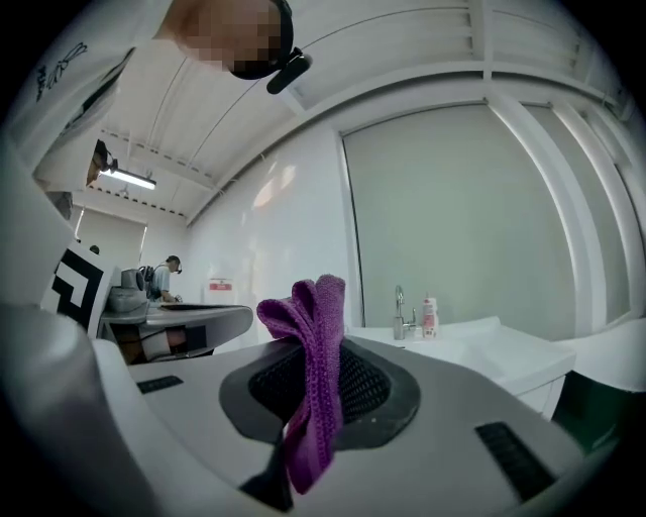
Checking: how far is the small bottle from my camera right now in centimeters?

58.8 cm.

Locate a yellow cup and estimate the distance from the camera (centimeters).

Not in view.

